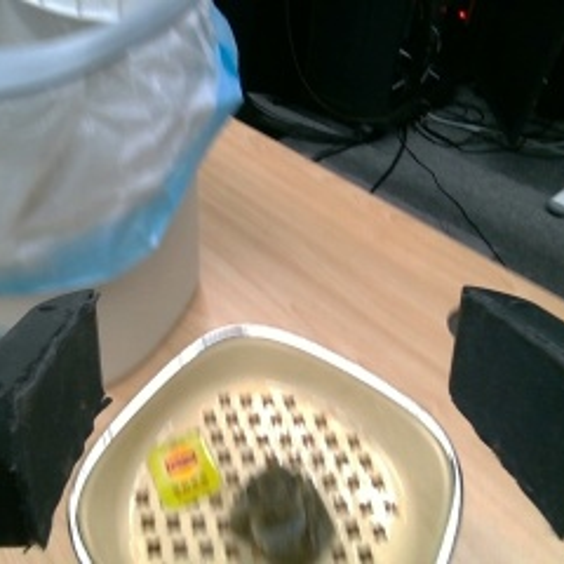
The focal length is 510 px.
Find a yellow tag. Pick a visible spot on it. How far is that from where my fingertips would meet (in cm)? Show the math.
Where the fingertips would meet: pixel (272, 311), depth ≈ 11.2 cm
Yellow tag: pixel (182, 464), depth ≈ 23.7 cm
Forward = object depth - fingertip depth = 23.7 - 11.2 = 12.5 cm
Right of the fingertips ≈ -3.2 cm
Down from the fingertips ≈ 7.8 cm
Distance = √(forward² + right² + down²) = √(12.5² + (-3.2)² + 7.8²) = 15.1 cm
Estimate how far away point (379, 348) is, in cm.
41.2
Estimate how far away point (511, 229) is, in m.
1.522
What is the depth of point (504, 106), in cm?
168.3
